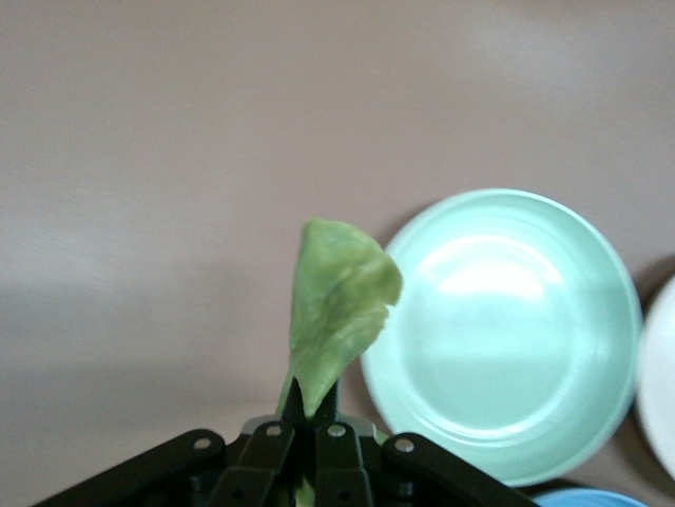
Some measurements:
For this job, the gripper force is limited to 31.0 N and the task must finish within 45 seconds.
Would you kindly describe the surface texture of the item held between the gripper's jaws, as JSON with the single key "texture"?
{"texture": "wrinkled"}

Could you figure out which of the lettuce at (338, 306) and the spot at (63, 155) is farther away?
spot at (63, 155)

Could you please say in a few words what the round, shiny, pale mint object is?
A plate

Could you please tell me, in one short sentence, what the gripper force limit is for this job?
The gripper force limit is 31.0 N.

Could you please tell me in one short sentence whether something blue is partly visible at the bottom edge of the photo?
Yes, part of a blue object is visible at the bottom edge.

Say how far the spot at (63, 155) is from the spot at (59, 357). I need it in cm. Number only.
13.2

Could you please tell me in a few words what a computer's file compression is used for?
Making files take less space

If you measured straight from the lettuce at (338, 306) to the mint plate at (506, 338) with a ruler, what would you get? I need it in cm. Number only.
19.4

